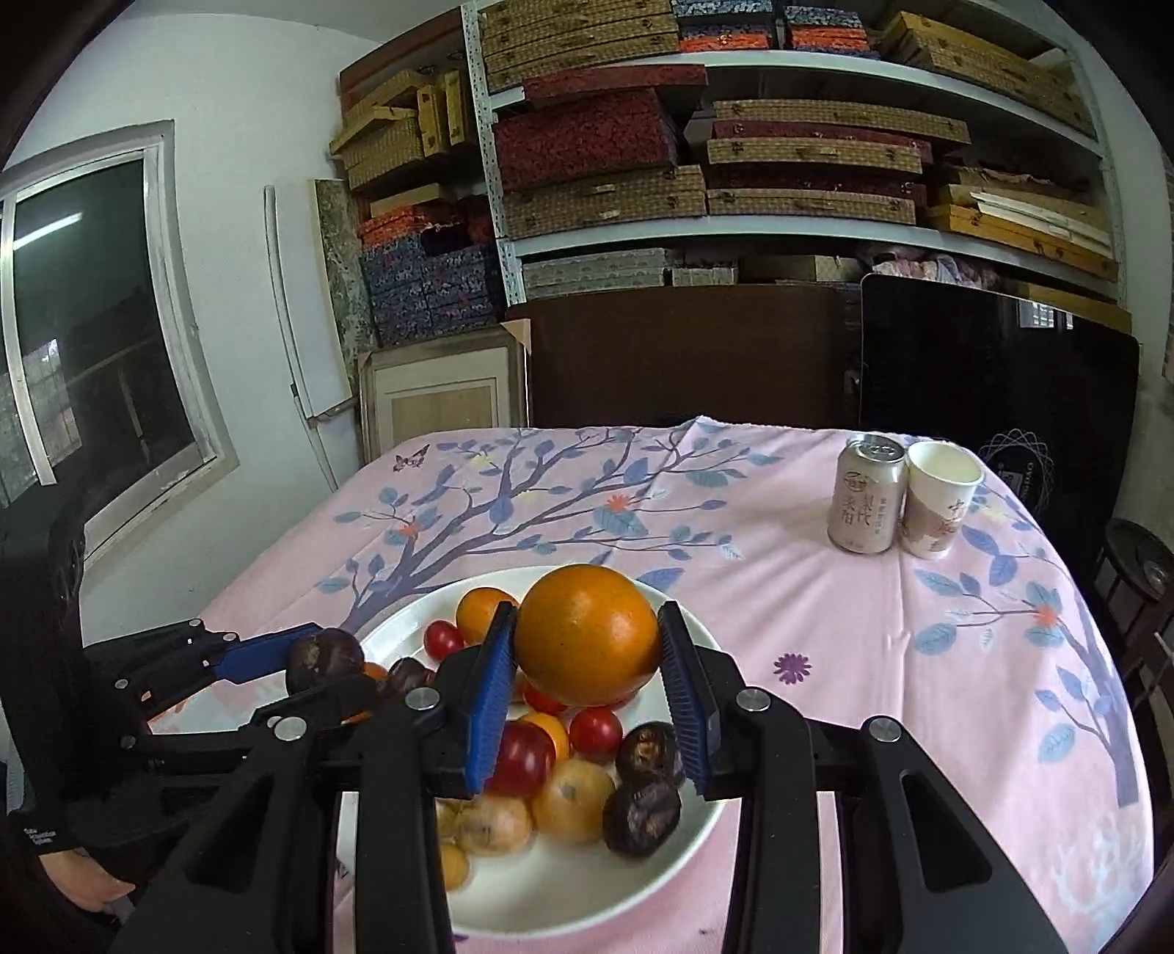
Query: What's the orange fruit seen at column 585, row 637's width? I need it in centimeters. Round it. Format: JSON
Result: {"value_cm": 3}
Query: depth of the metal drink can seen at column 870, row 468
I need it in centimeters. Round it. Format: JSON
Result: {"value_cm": 30}
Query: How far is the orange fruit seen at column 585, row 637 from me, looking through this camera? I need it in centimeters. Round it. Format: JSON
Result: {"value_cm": 10}
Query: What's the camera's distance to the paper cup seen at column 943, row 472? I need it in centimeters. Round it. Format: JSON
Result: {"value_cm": 29}
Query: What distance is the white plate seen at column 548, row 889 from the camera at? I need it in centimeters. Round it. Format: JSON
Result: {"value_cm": 16}
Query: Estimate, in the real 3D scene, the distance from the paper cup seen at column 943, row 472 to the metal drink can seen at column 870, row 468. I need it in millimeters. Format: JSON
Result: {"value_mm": 72}
